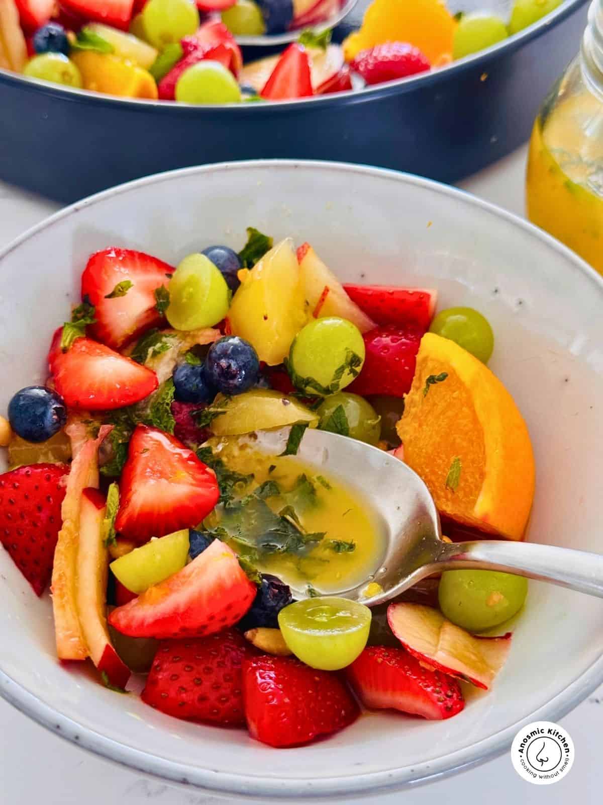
* **the green grape near (325, 631) depth (from camera):** 11.3 inches.
* **the apple slice near (96, 588) distance from lens:** 11.9 inches.
* **closest to lens, the blueberry near (232, 366) or the whole strawberry near (389, 62):** The blueberry.
* **the orange segment near (468, 441) depth from viewpoint:** 12.8 inches.
* **farther of the spot at (44, 7) and the spot at (533, 560):** The spot at (44, 7).
* **distance from camera to the sliced strawberry near (191, 599):** 11.6 inches.
* **distance camera to the spot at (447, 380):** 13.0 inches.
* **spatial distance the green grape near (325, 631) to the sliced strawberry near (191, 599):** 1.3 inches.
